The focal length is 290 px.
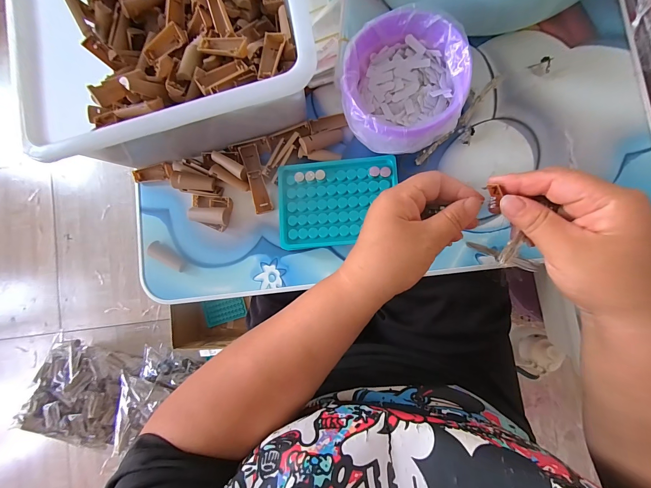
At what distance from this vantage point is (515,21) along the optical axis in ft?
1.034

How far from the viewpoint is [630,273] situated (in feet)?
0.583

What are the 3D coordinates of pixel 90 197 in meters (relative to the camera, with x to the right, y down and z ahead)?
(-0.811, -0.160, 1.016)

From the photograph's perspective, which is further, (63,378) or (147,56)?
(63,378)

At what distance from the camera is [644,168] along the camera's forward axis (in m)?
0.302

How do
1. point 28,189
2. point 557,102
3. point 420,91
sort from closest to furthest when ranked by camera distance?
point 420,91, point 557,102, point 28,189

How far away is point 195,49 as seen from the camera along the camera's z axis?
0.300 metres

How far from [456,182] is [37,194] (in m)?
1.456

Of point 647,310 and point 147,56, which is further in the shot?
point 147,56

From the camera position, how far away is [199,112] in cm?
24.1

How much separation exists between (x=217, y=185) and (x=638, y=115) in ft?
1.534

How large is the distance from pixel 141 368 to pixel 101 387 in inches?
3.77

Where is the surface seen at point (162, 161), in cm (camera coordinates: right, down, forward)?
(-20.9, -10.5, 37.7)

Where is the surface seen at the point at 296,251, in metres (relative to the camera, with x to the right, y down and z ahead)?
(-0.034, 0.009, 0.344)

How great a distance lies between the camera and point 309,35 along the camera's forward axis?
252 millimetres

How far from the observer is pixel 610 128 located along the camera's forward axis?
30.9 cm

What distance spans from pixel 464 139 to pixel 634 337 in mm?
227

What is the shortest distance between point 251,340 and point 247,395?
0.133 feet

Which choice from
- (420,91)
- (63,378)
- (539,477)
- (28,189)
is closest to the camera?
(539,477)

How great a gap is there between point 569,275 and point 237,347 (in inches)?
9.89

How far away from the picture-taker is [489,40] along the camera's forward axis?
338 mm

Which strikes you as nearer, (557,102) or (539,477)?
(539,477)

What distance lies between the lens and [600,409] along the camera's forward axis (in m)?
0.235
